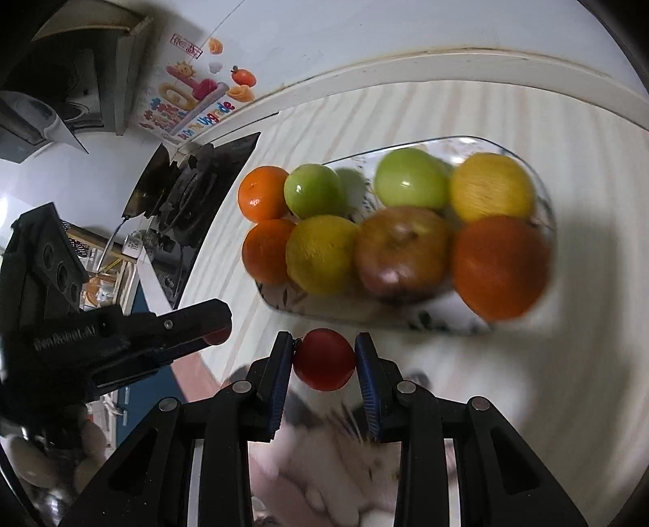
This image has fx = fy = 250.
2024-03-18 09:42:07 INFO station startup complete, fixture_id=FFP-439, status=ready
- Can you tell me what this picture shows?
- A black robot gripper holds a small round red object over a striped table, near a plate of assorted fruit, with a stove off to the side.
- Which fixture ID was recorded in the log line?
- FFP-439
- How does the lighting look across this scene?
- Bright on the table, darker around the edges
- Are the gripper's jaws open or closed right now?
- Partly open, around a red ball-like object
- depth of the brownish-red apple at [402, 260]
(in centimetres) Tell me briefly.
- Estimated at 13.0 cm.
